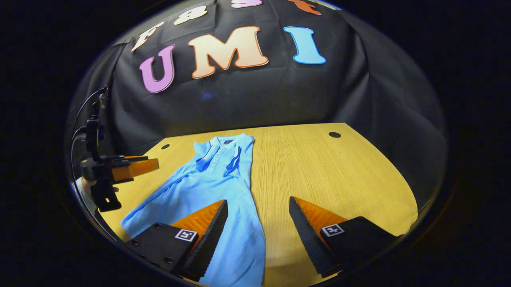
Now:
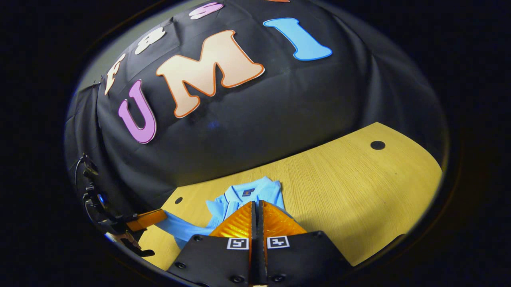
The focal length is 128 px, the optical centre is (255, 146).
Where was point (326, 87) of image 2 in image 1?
[309, 84]
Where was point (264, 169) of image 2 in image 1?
[244, 131]
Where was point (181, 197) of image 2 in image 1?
[168, 144]
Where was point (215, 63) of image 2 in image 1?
[236, 48]
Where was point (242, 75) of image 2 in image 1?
[251, 62]
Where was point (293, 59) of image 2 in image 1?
[292, 60]
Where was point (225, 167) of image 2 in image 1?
[214, 124]
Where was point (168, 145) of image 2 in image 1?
[175, 98]
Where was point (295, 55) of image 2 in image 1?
[294, 57]
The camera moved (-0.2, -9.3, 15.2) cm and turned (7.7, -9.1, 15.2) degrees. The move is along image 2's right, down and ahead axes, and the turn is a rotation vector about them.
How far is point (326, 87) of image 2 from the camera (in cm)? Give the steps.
Same point in image 1: (309, 84)
Lens distortion: too large to triangulate
Estimated depth ≈ 34.4 cm
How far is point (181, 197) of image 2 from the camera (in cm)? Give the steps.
Same point in image 1: (168, 144)
Lens distortion: too large to triangulate
Estimated depth ≈ 49.5 cm
